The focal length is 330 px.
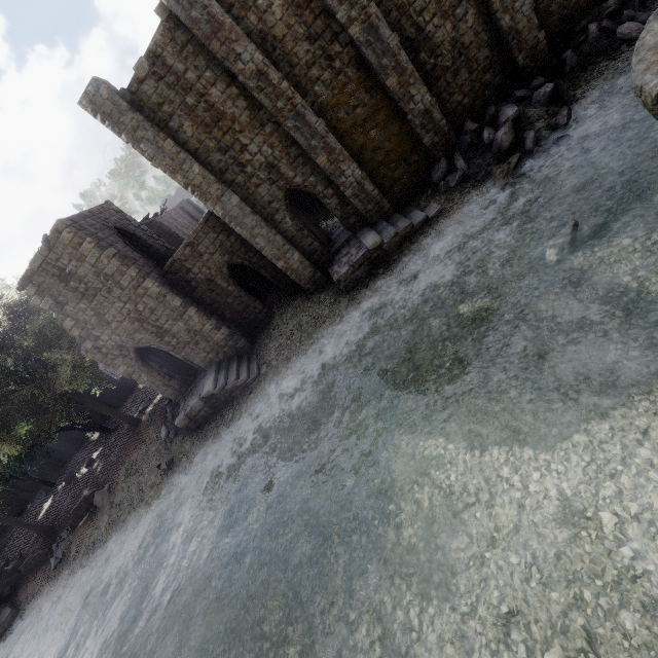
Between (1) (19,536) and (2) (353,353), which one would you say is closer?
(2) (353,353)

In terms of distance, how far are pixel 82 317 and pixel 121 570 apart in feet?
42.9

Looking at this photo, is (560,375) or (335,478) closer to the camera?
(560,375)

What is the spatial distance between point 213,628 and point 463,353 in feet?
41.2

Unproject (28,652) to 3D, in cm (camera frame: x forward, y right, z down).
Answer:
(1858, -1698, 1826)

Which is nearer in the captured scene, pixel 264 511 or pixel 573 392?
pixel 573 392

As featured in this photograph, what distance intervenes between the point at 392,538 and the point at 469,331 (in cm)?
672

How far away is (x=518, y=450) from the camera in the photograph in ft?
26.3

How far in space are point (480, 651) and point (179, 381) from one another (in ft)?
60.9

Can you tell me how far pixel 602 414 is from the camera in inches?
287

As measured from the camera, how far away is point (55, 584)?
66.4 feet

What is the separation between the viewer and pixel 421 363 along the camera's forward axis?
1173cm

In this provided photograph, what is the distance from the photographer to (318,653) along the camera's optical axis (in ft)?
27.1

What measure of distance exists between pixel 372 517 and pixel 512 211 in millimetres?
12231

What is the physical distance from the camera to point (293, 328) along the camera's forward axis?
719 inches

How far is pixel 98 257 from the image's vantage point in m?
15.7

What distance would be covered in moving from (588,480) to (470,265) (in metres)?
8.22

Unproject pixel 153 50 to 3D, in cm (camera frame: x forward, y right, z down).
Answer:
(1273, -679, -1076)

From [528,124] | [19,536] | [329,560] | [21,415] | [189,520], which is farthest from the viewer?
[19,536]

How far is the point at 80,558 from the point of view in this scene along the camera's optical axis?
19.8m

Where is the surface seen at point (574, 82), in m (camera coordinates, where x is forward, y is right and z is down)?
(13.93, 10.38, -10.43)

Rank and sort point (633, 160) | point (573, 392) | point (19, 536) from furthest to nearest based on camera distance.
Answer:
point (19, 536) > point (633, 160) > point (573, 392)

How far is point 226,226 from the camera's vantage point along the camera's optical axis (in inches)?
679
